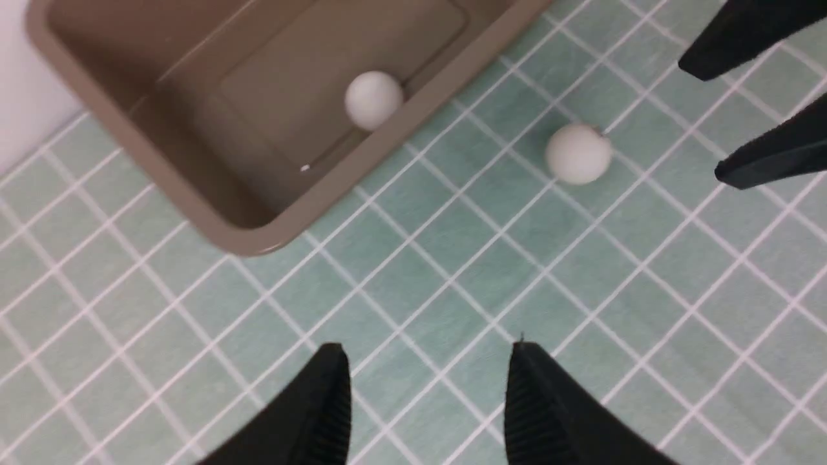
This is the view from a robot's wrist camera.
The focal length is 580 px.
true width of the loose ball ... 39mm
